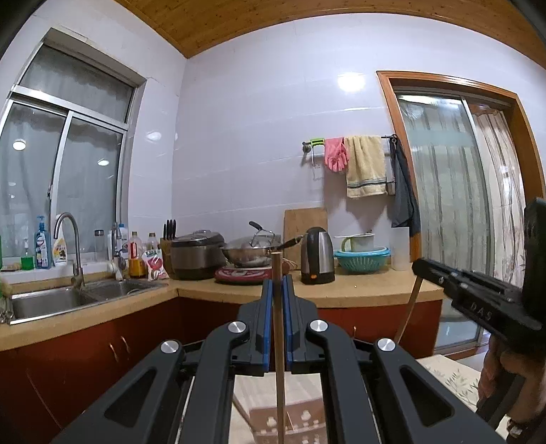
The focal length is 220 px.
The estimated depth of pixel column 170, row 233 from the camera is 48.7 inches.
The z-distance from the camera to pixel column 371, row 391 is 2.2 inches.
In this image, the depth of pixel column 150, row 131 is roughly 55.5 inches.
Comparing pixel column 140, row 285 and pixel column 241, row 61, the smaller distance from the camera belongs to pixel column 140, row 285.
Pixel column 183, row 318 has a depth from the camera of 35.1 inches.
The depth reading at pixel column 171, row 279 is 41.9 inches.
